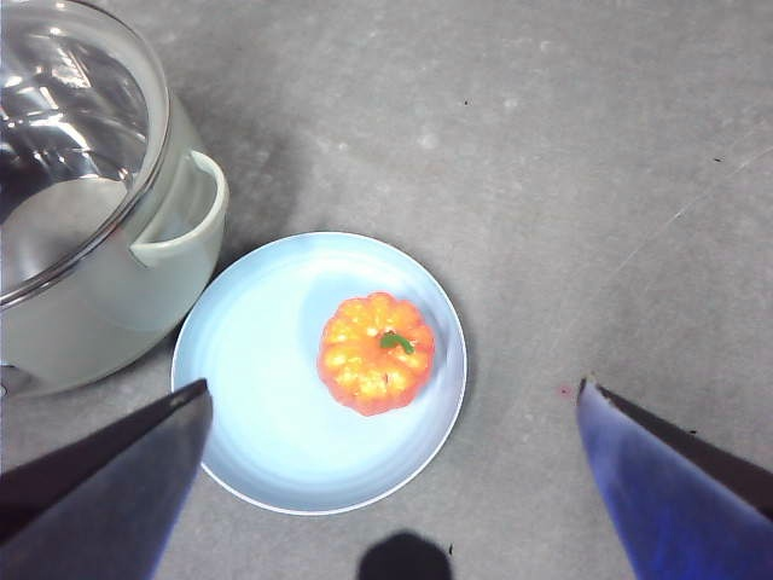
Along the viewing direction, how far away is the table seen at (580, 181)?
a: 473 mm
b: 230 mm
c: 111 mm
d: 974 mm
Answer: a
What width must the gripper clear to close on the pumpkin?
a: 165 mm
b: 75 mm
c: 362 mm
d: 793 mm
Answer: b
Let me know the depth of the pumpkin.
a: 348 mm
b: 218 mm
Answer: a
